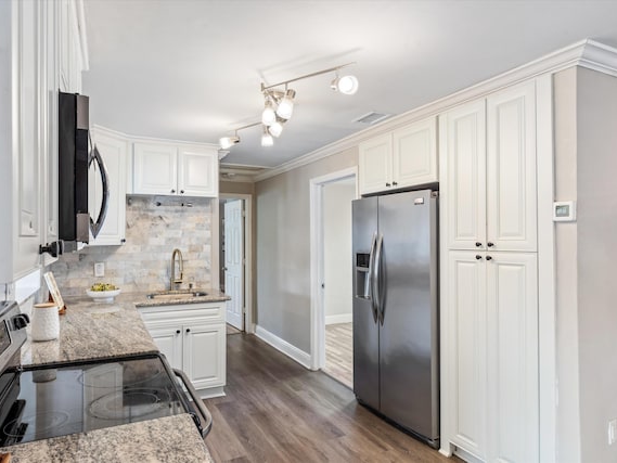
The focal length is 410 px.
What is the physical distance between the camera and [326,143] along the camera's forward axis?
399cm

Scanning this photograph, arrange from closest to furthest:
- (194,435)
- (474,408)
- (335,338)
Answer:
(194,435) → (474,408) → (335,338)

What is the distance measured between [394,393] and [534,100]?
215 centimetres

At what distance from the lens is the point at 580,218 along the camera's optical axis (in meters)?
2.08

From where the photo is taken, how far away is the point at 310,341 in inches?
176

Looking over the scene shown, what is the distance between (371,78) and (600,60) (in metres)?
1.13

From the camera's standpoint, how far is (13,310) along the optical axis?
1311 mm

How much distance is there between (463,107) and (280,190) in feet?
9.71

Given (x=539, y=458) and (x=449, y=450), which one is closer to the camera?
(x=539, y=458)

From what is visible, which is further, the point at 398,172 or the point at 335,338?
the point at 335,338

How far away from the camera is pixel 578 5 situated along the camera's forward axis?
1.66 meters

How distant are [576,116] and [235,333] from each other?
505cm

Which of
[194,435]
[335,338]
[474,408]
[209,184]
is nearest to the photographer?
[194,435]

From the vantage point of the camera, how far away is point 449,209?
2725 millimetres

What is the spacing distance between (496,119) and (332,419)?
2436 mm

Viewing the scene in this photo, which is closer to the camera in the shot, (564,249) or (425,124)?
(564,249)

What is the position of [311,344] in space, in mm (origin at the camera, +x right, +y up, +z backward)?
(33, -1213, -4447)

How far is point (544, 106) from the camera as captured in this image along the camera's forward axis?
2.17 meters

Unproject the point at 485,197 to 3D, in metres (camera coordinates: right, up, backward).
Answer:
(1.05, 0.20, -2.48)

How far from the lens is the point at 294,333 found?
4.85m

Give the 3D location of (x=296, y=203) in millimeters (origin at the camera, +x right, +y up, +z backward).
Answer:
(-142, 332, -4857)

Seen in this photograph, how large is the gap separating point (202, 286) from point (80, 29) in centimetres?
288

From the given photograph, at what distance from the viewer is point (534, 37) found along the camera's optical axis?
1910 mm
